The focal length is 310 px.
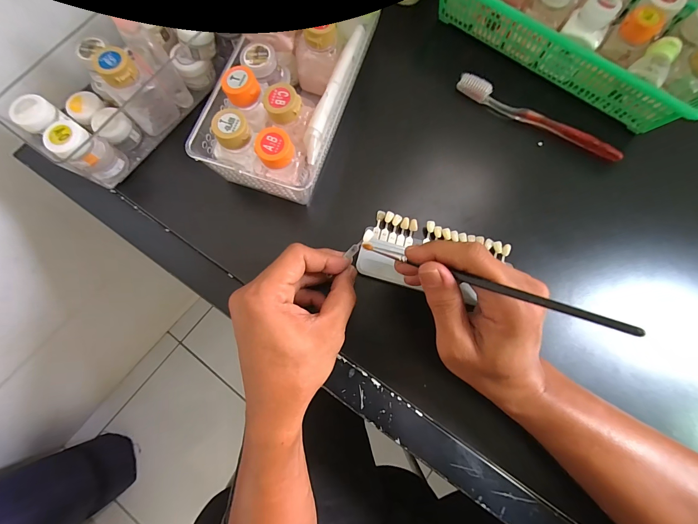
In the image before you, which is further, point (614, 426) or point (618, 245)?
point (618, 245)

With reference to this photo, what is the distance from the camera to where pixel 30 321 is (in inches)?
21.08

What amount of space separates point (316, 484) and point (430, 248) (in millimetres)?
334

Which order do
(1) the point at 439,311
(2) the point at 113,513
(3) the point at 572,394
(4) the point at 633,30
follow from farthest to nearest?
(2) the point at 113,513
(4) the point at 633,30
(3) the point at 572,394
(1) the point at 439,311

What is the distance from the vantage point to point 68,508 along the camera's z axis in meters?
0.701

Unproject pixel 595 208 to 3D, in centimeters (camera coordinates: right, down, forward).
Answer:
(49.5, -10.8, 62.5)

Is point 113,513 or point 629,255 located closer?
point 629,255

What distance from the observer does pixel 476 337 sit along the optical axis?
8.65 inches

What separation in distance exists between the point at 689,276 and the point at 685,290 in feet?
0.114

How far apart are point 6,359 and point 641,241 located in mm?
1155

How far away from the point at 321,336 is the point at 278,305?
0.129ft

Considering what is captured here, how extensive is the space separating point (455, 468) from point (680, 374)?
63.2 centimetres

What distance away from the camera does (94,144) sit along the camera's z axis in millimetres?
280

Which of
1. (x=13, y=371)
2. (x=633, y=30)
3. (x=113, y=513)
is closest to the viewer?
(x=633, y=30)

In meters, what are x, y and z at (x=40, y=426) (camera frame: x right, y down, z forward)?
(-0.730, 0.391, 0.737)

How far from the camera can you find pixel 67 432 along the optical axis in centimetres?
85.1

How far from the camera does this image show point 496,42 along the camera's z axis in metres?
0.357

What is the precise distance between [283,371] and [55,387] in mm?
787

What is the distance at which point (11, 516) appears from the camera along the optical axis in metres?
0.582

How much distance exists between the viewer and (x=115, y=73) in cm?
26.3

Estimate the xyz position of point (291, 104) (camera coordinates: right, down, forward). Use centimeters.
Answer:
(-4.8, -13.1, 26.0)

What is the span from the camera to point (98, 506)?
795 mm

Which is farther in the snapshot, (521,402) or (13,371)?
(13,371)
